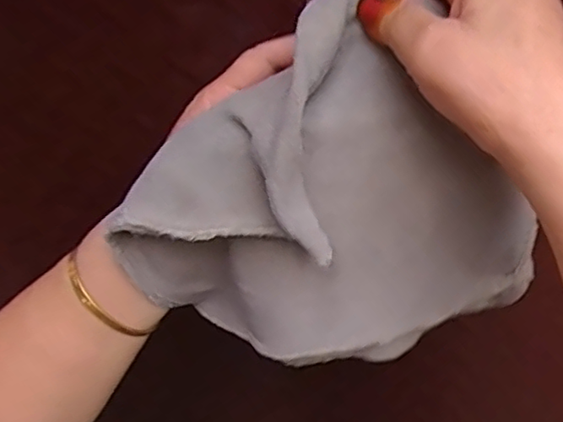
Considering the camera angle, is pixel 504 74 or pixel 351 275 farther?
pixel 351 275

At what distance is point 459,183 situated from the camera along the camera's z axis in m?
0.29

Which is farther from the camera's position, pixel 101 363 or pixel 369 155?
pixel 101 363

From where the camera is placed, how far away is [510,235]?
310 millimetres

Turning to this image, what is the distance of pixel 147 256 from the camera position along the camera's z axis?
0.32 metres

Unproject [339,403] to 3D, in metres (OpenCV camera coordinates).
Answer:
(0.064, 0.207, 0.641)

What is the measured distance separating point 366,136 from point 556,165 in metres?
0.09

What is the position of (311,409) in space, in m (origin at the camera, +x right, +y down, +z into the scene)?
(0.033, 0.216, 0.649)

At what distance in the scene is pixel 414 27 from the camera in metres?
0.23

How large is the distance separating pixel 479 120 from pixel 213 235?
133 mm

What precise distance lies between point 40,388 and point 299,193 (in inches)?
7.78

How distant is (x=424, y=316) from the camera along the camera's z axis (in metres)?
0.33

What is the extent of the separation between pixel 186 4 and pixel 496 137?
10.57 inches

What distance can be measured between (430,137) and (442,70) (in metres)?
0.06

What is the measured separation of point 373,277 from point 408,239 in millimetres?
28

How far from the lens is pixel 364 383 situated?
0.63 metres

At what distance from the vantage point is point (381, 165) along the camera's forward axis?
279mm

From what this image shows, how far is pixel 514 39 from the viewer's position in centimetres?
21.5

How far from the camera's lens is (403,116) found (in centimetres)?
27.1

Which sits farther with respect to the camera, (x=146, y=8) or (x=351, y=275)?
(x=146, y=8)

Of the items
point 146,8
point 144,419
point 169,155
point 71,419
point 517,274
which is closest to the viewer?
point 169,155

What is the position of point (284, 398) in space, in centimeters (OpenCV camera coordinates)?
(0.4, 20.3, 65.1)

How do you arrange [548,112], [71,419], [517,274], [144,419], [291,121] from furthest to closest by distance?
[144,419] > [71,419] > [517,274] > [291,121] > [548,112]
